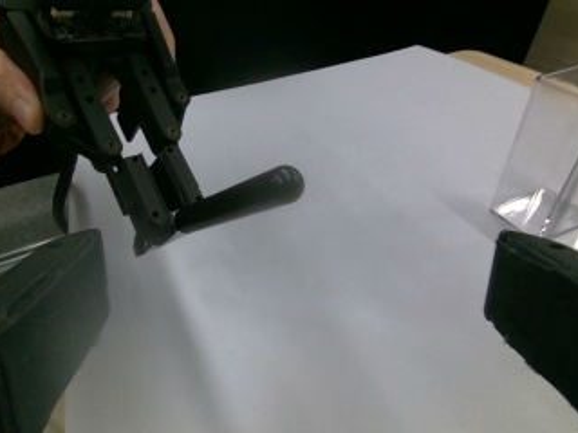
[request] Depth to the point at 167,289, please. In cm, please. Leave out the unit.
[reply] 25.5
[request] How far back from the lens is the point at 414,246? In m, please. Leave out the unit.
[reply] 0.279
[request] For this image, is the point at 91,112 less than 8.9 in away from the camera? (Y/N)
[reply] Y.
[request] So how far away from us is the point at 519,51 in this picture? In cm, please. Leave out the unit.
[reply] 121.3
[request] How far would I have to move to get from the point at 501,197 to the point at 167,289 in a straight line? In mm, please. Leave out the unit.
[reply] 243
